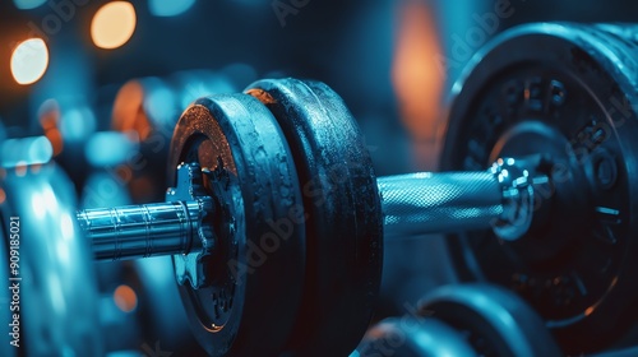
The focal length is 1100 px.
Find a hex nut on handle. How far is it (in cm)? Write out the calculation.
Pixel: (198, 217)
Edge pixels: (190, 163), (195, 288)
Apparent size = sqrt((195 - 190)^2 + (288 - 163)^2) = 125 px
True size ≈ 6.2 cm
Depth = focal length * true size / apparent size = 1100 * 6.2 / 125 = 54.6 cm
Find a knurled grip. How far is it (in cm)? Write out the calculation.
Pixel: (439, 202)
Edge pixels: (382, 205), (502, 198)
Apparent size = sqrt((502 - 382)^2 + (205 - 198)^2) = 120 px
True size ≈ 6.5 cm
Depth = focal length * true size / apparent size = 1100 * 6.5 / 120 = 59.6 cm
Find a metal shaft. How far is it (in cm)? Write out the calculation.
Pixel: (400, 213)
Edge pixels: (86, 232), (545, 179)
Apparent size = sqrt((545 - 86)^2 + (232 - 179)^2) = 462 px
True size ≈ 24.5 cm
Depth = focal length * true size / apparent size = 1100 * 24.5 / 462 = 58.3 cm
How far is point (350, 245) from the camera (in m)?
0.51
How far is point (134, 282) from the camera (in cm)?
88.7
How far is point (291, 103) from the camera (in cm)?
52.5
